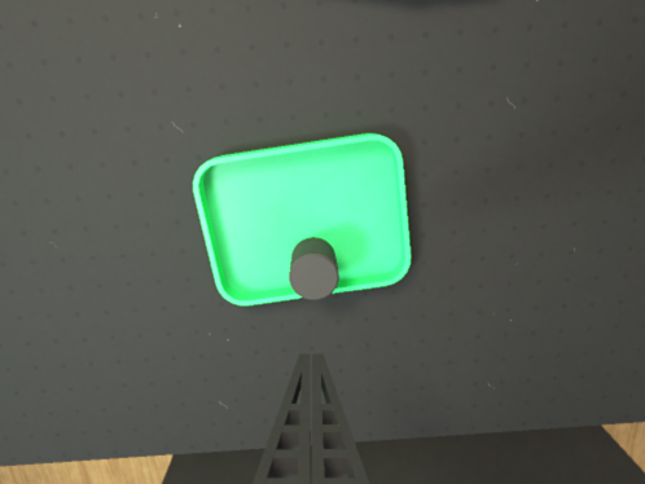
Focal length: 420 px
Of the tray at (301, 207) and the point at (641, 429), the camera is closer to the tray at (301, 207).
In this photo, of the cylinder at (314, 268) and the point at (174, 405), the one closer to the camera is the cylinder at (314, 268).
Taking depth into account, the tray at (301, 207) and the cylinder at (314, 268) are 4.0 cm apart.
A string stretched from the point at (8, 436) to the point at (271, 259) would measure 22.1 cm.
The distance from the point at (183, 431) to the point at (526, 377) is 23.2 cm.
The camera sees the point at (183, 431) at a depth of 28.5 cm.
